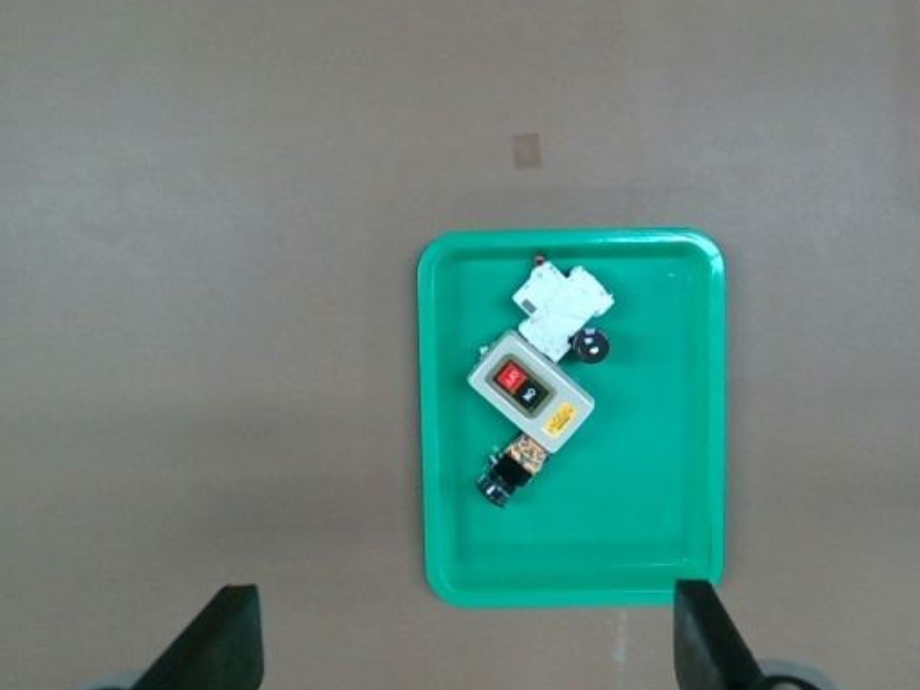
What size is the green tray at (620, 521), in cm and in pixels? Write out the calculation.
Physical size ≈ 32.8 cm
Edges: (569, 232), (578, 604)
Size in the image = √((578 − 569)² + (604 − 232)²) = 372 px
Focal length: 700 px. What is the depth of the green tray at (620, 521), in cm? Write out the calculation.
Depth = focal length × physical size / size in the image = 700 × 32.8 / 372 = 61.7 cm
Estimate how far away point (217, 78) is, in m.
0.614
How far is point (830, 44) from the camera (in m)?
0.612
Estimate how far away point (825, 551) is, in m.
0.643
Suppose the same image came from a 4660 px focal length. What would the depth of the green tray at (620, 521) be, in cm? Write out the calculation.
Depth = focal length × physical size / size in the image = 4660 × 32.8 / 372 = 410.9 cm
